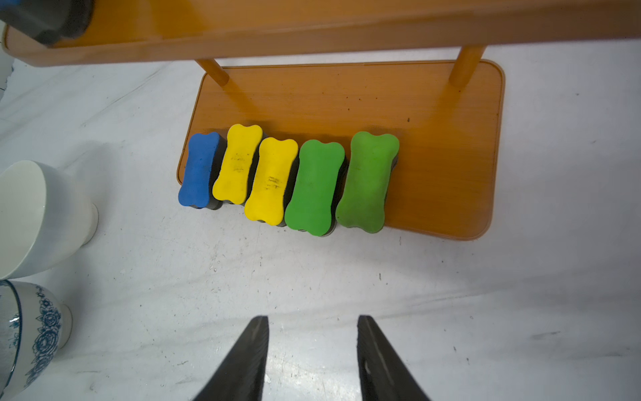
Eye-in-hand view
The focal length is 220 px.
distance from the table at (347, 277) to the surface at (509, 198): 5.3 in
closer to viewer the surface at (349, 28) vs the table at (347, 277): the surface at (349, 28)
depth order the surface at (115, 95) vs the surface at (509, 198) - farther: the surface at (115, 95)
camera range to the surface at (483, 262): 6.5 in
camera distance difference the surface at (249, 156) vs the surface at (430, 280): 1.3 in
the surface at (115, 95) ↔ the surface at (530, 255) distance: 20.1 in
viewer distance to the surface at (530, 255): 6.2 in
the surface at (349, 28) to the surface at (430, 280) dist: 6.7 in
